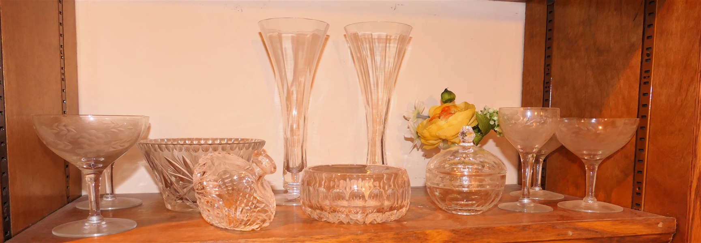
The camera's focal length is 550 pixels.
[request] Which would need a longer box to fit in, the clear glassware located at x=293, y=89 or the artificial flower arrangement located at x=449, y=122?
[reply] The clear glassware.
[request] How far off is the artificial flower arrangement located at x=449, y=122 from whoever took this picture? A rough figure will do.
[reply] 786mm.
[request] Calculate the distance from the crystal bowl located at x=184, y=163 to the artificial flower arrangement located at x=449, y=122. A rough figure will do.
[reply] 364mm.
